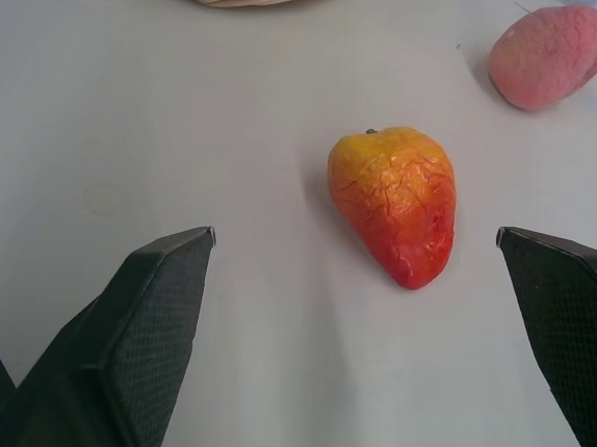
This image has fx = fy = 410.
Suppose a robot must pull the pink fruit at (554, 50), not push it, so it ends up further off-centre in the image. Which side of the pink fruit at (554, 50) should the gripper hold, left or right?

Right

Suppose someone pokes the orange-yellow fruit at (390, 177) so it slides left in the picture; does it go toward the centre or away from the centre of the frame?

Toward the centre

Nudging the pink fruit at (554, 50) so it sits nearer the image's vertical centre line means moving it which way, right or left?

Left

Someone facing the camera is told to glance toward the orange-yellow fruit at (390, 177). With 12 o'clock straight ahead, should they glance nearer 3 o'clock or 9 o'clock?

9 o'clock

